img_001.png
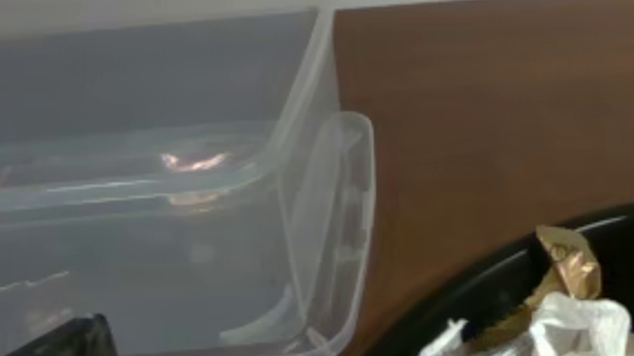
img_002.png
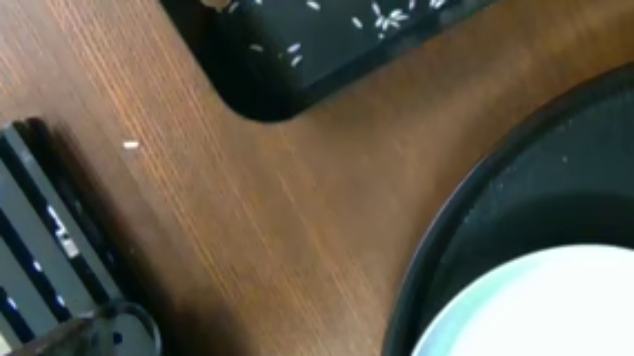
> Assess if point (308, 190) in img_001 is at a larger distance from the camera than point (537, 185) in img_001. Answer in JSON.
{"result": false}
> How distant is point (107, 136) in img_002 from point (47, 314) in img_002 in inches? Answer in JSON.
{"result_in": 3.5}
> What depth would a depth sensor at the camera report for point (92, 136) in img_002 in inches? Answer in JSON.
{"result_in": 15.2}
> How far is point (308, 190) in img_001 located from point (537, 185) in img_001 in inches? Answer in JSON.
{"result_in": 5.4}
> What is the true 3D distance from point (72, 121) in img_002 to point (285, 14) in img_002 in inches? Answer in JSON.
{"result_in": 4.6}
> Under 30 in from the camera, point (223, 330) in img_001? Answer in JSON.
{"result": true}
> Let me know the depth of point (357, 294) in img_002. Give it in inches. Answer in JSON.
{"result_in": 15.1}
